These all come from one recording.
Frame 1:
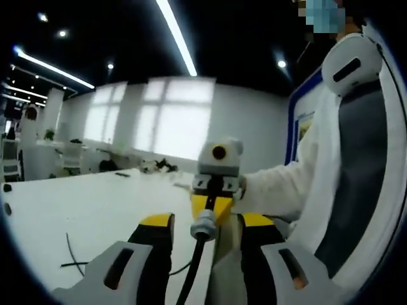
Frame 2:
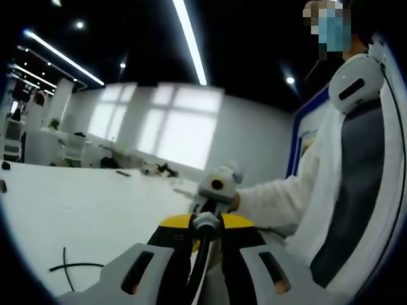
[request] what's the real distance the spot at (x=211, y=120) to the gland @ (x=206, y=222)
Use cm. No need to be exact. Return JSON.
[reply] {"answer_cm": 260}
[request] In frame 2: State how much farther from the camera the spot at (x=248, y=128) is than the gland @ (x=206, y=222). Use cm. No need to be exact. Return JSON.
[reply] {"answer_cm": 240}
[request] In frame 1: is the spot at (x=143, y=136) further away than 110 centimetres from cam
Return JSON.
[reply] {"answer": true}
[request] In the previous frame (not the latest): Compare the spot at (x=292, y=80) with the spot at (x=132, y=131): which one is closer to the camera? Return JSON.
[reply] {"answer": "spot at (x=292, y=80)"}
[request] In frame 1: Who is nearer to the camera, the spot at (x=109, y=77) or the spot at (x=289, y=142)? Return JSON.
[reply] {"answer": "spot at (x=289, y=142)"}
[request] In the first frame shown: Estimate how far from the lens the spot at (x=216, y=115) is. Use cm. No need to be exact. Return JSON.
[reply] {"answer_cm": 249}
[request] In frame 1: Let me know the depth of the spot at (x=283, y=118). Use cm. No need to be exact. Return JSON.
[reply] {"answer_cm": 234}
